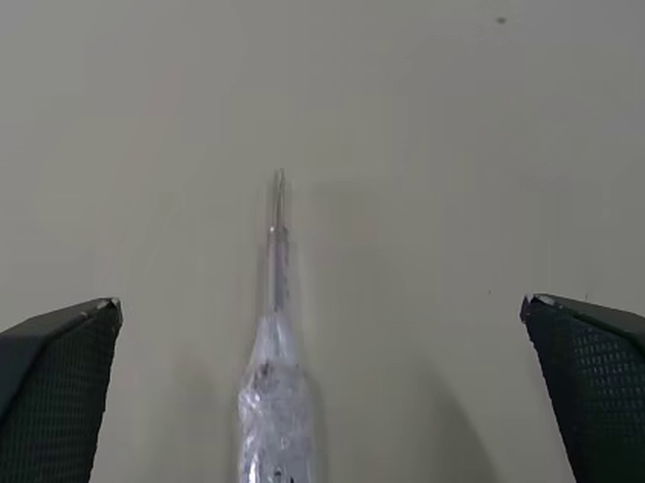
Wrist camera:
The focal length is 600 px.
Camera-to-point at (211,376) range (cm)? 12.3 cm
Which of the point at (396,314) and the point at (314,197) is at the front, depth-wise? the point at (396,314)
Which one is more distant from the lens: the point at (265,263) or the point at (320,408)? the point at (265,263)
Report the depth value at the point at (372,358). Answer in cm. 12.6 cm
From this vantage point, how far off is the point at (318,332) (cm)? 13.0 cm
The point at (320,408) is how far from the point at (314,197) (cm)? 5.8 cm
